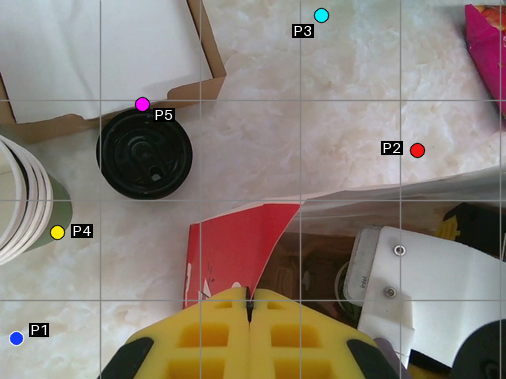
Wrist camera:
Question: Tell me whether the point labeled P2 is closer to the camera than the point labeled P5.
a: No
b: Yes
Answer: a: No

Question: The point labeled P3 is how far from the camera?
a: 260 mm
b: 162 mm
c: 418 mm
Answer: c: 418 mm

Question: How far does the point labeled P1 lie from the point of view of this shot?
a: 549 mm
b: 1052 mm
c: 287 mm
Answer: c: 287 mm

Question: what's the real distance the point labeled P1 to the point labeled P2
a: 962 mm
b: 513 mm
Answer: b: 513 mm

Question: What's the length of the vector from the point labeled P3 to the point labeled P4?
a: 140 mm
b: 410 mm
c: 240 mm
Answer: b: 410 mm

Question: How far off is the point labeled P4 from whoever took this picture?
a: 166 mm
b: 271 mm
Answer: b: 271 mm

